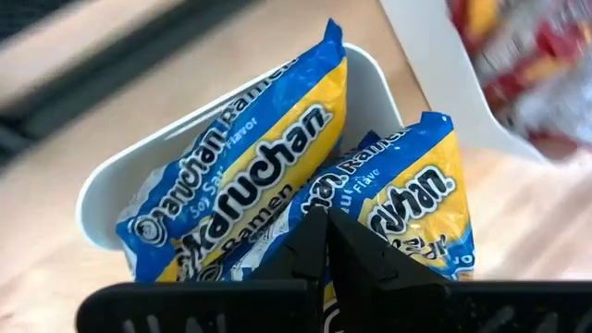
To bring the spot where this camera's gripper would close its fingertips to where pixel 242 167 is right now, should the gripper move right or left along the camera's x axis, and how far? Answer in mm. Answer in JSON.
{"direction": "left", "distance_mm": 32}

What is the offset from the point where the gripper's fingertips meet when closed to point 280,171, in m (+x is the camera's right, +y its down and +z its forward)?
(-0.017, -0.019, 0.012)

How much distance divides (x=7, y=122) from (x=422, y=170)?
21.6cm

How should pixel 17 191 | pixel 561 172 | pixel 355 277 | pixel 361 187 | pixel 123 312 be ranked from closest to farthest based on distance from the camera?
pixel 123 312, pixel 355 277, pixel 361 187, pixel 17 191, pixel 561 172

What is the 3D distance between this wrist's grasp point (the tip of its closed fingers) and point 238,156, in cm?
4.2

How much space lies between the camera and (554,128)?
0.184 metres

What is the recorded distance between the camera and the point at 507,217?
1.011ft

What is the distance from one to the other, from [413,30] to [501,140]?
10.0 centimetres

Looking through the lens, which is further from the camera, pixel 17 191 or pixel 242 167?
pixel 17 191

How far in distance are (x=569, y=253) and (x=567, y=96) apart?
0.268 m

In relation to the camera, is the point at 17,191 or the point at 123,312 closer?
the point at 123,312

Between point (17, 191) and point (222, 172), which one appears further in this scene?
point (17, 191)

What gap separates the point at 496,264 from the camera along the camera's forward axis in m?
0.311

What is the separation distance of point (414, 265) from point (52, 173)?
203 millimetres

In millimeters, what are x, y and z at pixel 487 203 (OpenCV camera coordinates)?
(187, 32, 296)

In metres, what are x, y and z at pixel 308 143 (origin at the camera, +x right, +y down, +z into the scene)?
(0.004, -0.011, 0.122)

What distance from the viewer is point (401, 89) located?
0.809ft

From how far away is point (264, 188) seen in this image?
12.1 centimetres

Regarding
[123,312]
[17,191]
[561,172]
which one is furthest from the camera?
[561,172]

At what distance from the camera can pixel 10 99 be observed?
0.163 m

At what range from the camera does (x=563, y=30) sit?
159 mm

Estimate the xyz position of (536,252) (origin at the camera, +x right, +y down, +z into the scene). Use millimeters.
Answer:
(266, 92, 330)

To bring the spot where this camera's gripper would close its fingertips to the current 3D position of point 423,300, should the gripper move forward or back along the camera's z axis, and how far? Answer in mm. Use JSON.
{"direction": "back", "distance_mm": 69}

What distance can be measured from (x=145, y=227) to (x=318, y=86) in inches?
3.52

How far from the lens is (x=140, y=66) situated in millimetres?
184

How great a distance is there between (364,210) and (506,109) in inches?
6.38

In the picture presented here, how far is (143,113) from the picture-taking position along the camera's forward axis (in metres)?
0.188
